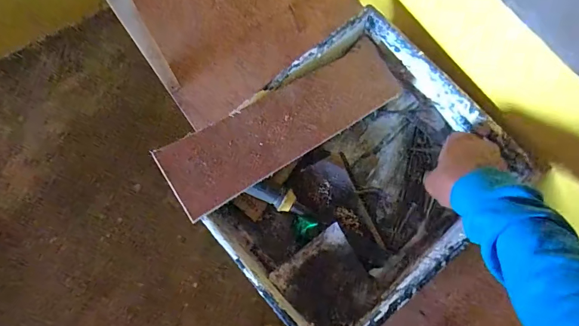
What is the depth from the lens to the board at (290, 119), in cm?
44.1
